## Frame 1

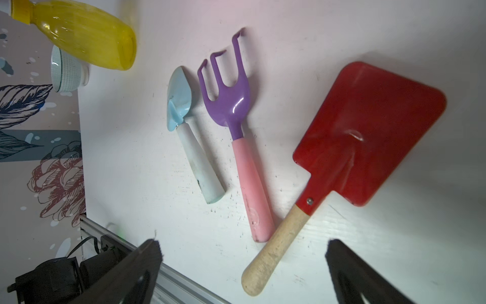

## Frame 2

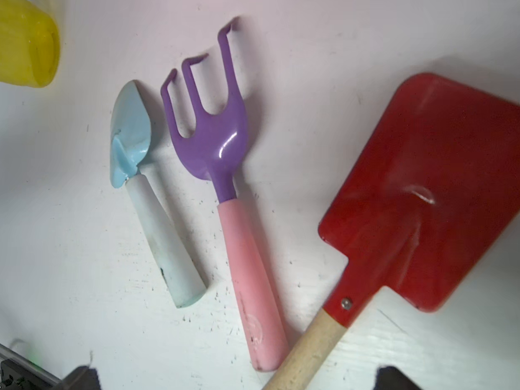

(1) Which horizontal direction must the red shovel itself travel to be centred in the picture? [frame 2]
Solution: left
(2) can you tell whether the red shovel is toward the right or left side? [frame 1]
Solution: right
